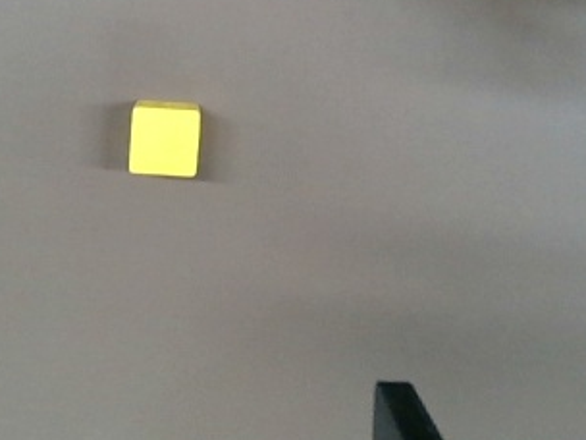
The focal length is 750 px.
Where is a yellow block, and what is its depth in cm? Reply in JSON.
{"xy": [164, 136], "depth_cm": 54.8}
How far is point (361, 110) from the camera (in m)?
0.60
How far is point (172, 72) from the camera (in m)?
0.59
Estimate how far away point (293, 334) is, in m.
0.62
